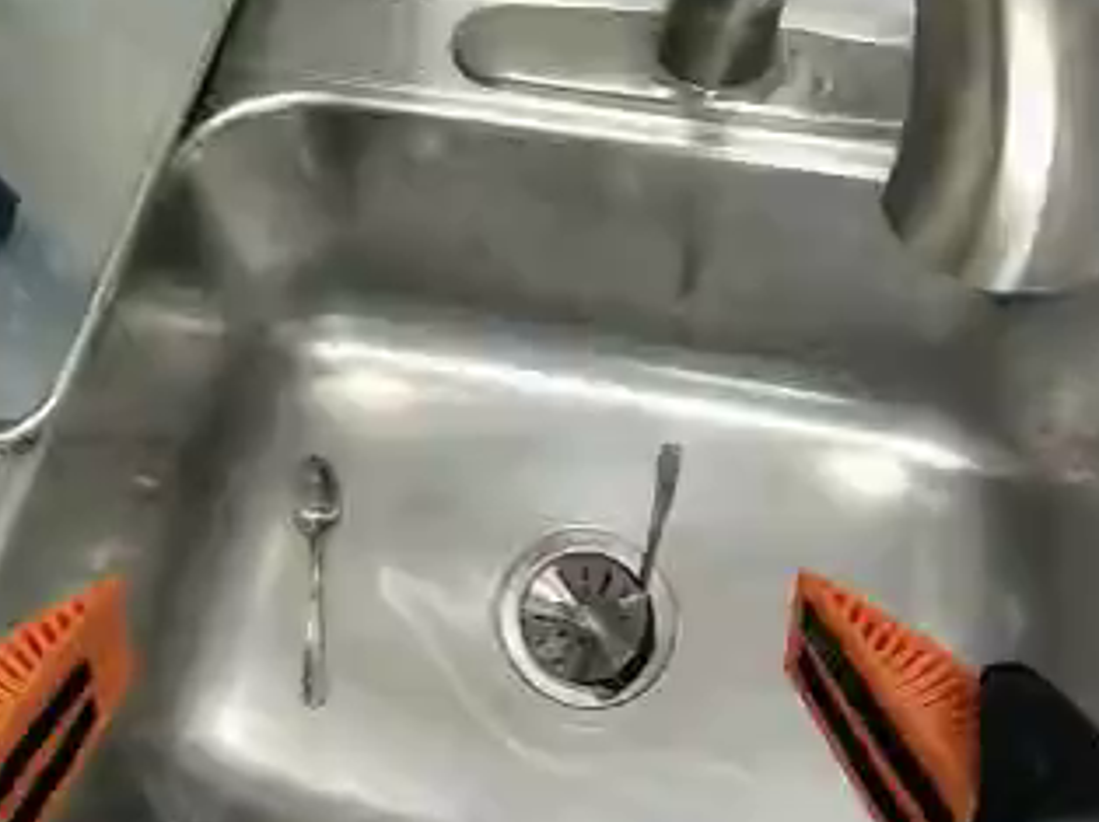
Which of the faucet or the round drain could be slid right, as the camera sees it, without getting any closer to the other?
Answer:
The faucet
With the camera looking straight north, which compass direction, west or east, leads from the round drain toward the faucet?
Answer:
East
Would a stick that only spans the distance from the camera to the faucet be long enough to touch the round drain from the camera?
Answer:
No
